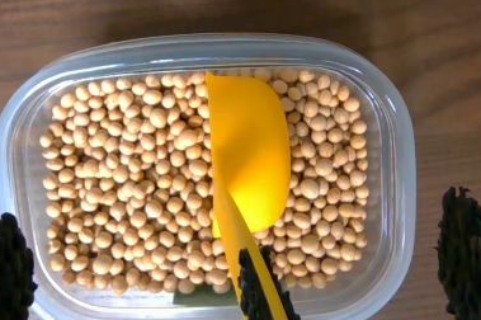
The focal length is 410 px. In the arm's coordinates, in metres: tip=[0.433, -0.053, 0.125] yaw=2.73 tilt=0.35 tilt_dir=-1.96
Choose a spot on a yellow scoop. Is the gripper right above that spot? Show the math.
Yellow scoop: pixel (248, 121)
Spot straight below the gripper: (222, 190)
Offset right in the picture ≈ 0.010 m
Offset up in the picture ≈ 0.023 m
Picture right, in the arm's axes = (cos(yaw), sin(yaw)) = (cos(2.73), sin(2.73)) = (-0.916, 0.400)
Picture up, in the arm's axes = (-sin(yaw), cos(yaw)) = (-0.400, -0.916)
Move = offset right × picture right + offset up × picture up = 0.010 × (-0.916, 0.400) + 0.023 × (-0.400, -0.916) = (-0.018, -0.017) m
Goal = tip + move = (0.433, -0.053) + (-0.018, -0.017) = (0.415, -0.070) m
Distance to move = √((-0.018)² + (-0.017)²) = 0.025 m
Lined up (within 0.02 m)? 0.025 ≥ 0.02, so no
